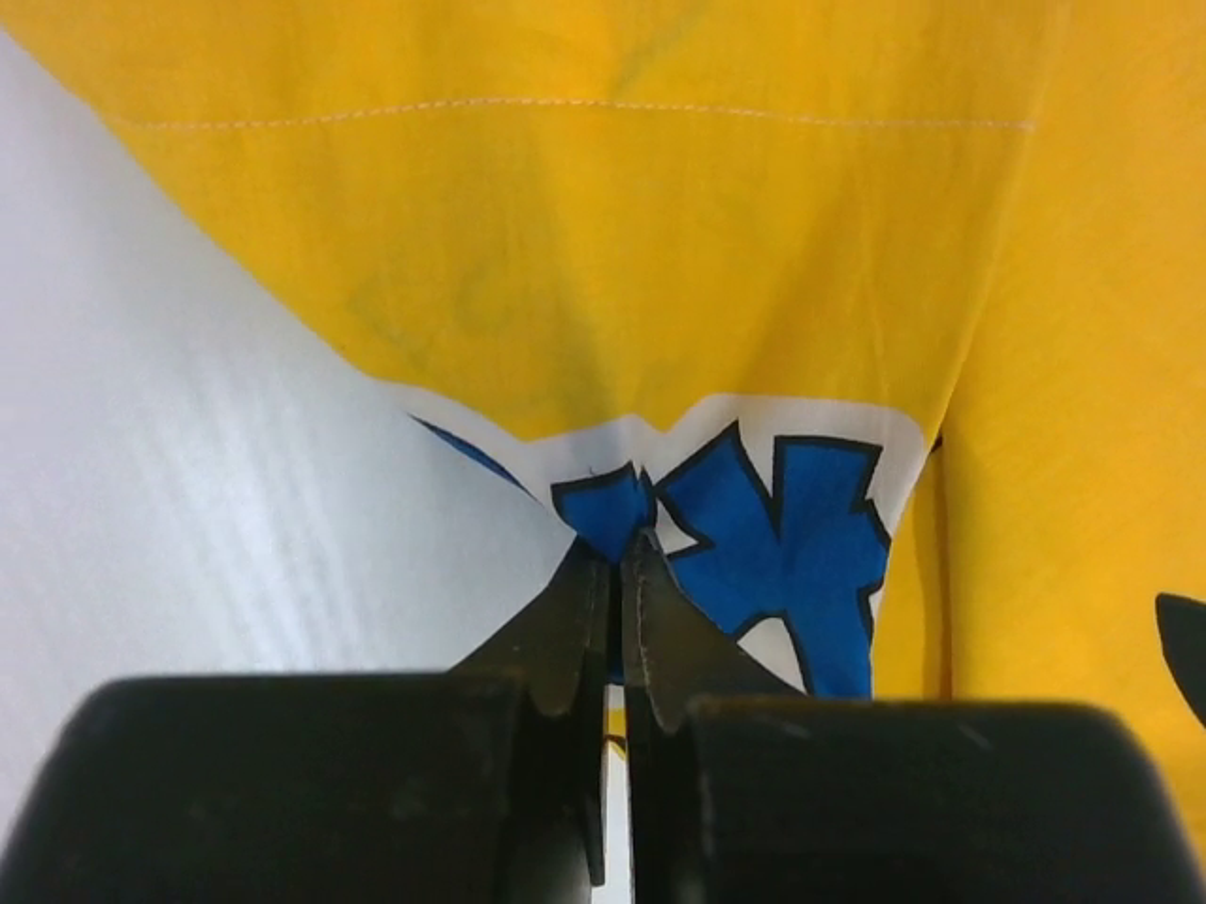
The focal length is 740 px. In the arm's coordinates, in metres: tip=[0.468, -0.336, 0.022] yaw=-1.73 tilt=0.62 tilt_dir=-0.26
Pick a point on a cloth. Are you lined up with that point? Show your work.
Cloth: at (688, 258)
Going straight down, the gripper lands at: (617, 547)
Error right in the image ≈ 0.014 m
Error up in the image ≈ 0.057 m
Image right, in the arm's axes = (cos(yaw), sin(yaw)) = (cos(-1.73), sin(-1.73)) = (-0.159, -0.987)
Image up, in the arm's axes = (-sin(yaw), cos(yaw)) = (0.987, -0.159)
Move = error right · image right + error up · image up = 0.014 · (-0.159, -0.987) + 0.057 · (0.987, -0.159) = (0.054, -0.023) m
Goal = tip + move = (0.468, -0.336) + (0.054, -0.023) = (0.522, -0.359) m
Distance to move = √(0.054² + (-0.023)²) = 0.059 m
Lined up (within 0.02 m)? 0.059 ≥ 0.02, so no
